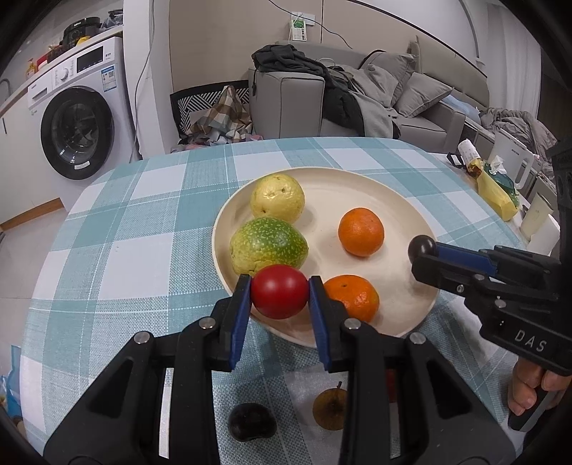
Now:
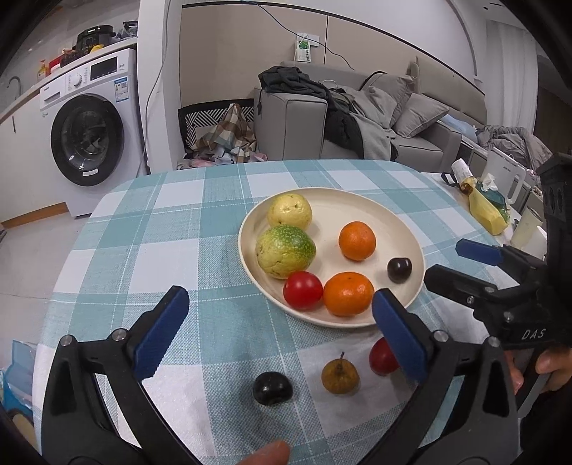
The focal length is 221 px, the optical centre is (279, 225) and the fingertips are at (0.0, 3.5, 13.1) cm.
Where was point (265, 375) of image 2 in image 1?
[243, 406]
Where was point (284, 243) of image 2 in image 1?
[263, 243]
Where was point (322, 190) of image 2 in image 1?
[318, 170]
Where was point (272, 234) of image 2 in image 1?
[247, 232]
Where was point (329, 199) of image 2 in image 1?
[326, 180]
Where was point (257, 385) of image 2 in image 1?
[234, 417]
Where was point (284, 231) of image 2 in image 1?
[263, 226]
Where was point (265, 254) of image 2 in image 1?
[239, 258]
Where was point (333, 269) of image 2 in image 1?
[331, 269]
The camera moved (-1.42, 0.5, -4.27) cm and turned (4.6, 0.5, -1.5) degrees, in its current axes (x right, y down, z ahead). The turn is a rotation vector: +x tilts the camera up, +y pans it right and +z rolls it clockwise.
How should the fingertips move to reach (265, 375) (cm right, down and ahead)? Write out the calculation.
Match in image 1: (243, 406)
Lens distortion: too large to triangulate
Depth ≈ 11.8 cm
Right of the camera ≈ -0.9 cm
Down from the camera ≈ 9.7 cm
Offset = (right, down, depth) − fingertips = (-0.9, 9.7, 11.8) − (0.0, 3.5, 13.1) = (-0.9, 6.2, -1.3) cm
Between the fingers? no
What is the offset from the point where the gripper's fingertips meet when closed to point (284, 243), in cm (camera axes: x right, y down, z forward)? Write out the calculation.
Match in image 1: (263, 243)
Lens distortion: small
Corrected for the turn = (263, 243) rotated by (-4.6, -0.5, 1.5) degrees = (260, 261)
Disparity in x = 260 − 284 = -24 px
Pixels from centre = 260 − 279 = -19 px
Depth = (focal length × move right − pixels from centre × move ahead) ÷ disparity = (221 × (-1.42) − (-19) × (-4.27)) ÷ (-24) = (-313.82 − 81.13) ÷ (-24) = -394.95 ÷ (-24) = 16.5 cm
Right of the camera = (x − centre x) × depth ÷ focal length = (284 − 279) × 16.5 ÷ 221 = 0.4 cm
Down from the camera = (y − centre y) × depth ÷ focal length = (243 − 225) × 16.5 ÷ 221 = 1.3 cm
Offset = (right, down, depth) − fingertips = (0.4, 1.3, 16.5) − (0.0, 3.5, 13.1) = (0.4, -2.2, 3.4) cm
Between the fingers? no
